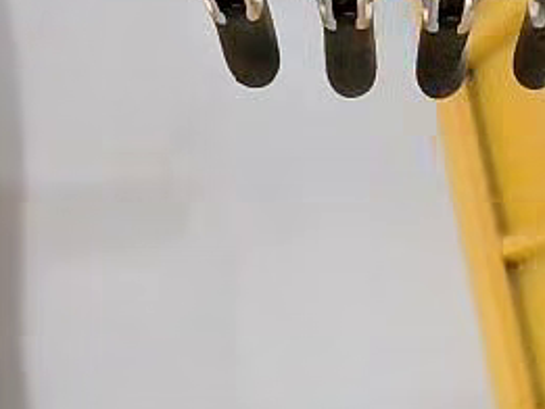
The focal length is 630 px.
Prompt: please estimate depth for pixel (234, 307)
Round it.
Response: 59 cm.

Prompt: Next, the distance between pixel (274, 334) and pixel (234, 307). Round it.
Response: 5 cm.

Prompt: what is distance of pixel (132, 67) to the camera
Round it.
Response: 60 cm.

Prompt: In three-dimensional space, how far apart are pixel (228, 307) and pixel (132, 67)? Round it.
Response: 23 cm.

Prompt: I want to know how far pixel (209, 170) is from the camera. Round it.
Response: 60 cm.

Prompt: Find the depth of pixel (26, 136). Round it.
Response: 56 cm.

